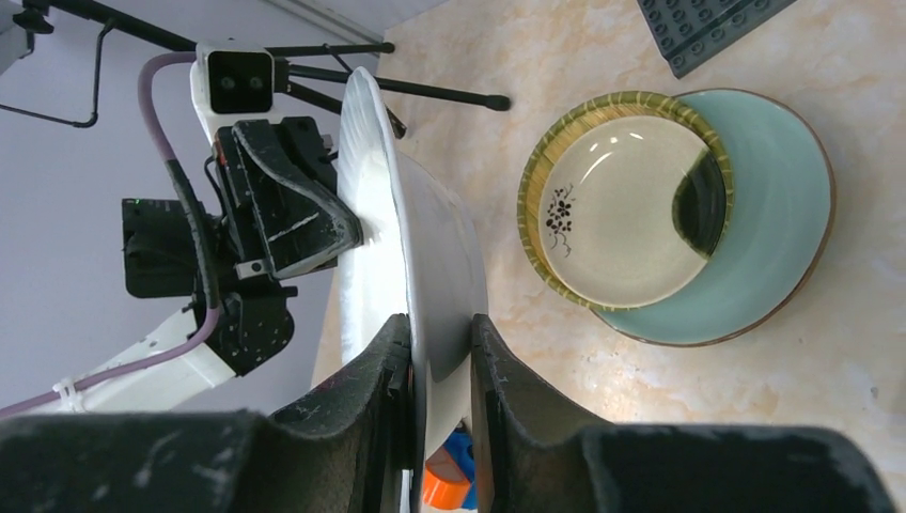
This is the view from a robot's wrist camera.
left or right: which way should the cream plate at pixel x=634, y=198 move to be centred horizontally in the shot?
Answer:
Left
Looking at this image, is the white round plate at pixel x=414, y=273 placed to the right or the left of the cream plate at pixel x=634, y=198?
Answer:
Left
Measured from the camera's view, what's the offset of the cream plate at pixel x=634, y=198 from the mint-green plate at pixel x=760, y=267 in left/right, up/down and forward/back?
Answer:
Left 5.6 centimetres, up 5.5 centimetres and forward 7.3 centimetres
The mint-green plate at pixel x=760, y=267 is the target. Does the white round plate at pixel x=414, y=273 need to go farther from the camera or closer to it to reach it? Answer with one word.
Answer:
Farther
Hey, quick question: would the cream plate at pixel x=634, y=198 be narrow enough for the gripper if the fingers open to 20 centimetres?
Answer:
Yep
